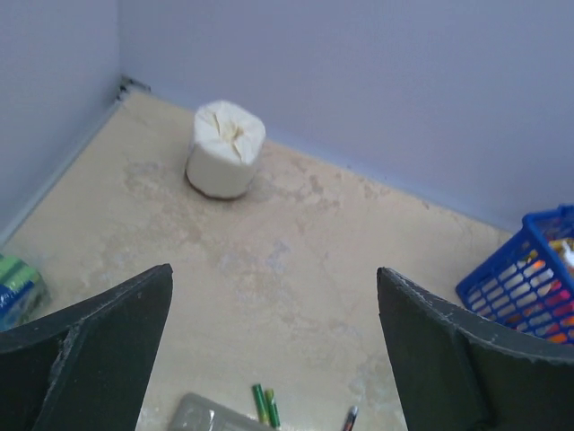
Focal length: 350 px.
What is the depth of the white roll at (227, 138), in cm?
55.6
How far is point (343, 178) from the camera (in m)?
0.741
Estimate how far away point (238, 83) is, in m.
0.679
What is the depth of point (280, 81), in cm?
66.5
